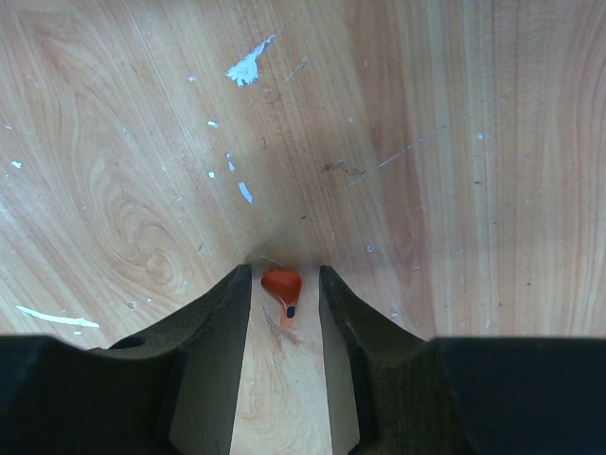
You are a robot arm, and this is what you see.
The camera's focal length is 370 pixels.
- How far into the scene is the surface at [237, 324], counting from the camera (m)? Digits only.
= 0.116
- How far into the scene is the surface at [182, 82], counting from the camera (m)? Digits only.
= 0.113
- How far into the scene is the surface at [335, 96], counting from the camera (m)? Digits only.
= 0.116
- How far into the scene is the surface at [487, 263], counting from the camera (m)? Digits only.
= 0.153
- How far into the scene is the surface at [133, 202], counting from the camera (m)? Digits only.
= 0.134
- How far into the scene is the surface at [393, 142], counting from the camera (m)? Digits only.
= 0.125
